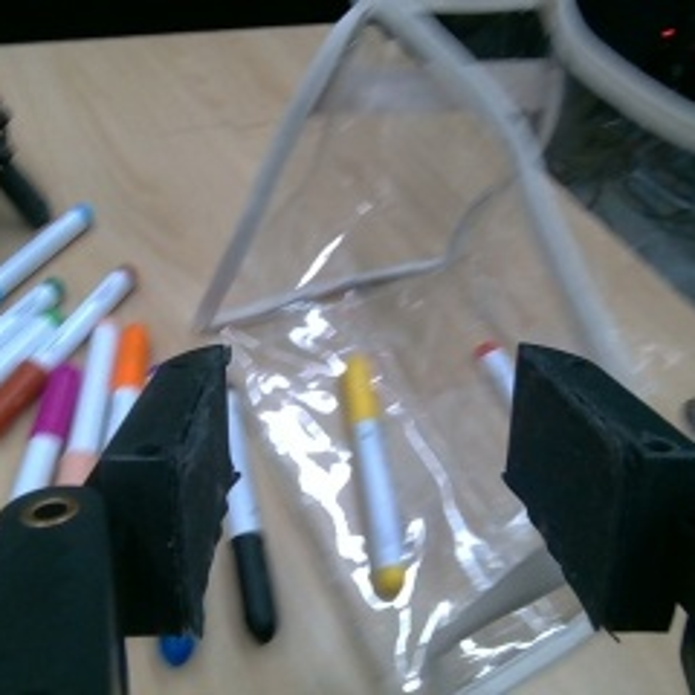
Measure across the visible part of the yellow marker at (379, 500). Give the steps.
Physical size ≈ 13.6 cm
Edge pixels: (356, 354), (395, 594)
Apparent size = √((395 - 356)² + (594 - 354)²) = 243 px
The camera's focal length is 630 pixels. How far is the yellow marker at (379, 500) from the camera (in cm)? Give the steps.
Distance from the camera = focal length × physical size / apparent size = 630 × 13.6 / 243 = 35.3 cm
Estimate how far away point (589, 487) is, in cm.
7.8
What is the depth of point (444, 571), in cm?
31.4
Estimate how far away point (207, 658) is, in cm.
26.9
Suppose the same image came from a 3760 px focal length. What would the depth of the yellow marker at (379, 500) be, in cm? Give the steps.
Distance from the camera = focal length × physical size / apparent size = 3760 × 13.6 / 243 = 210.4 cm
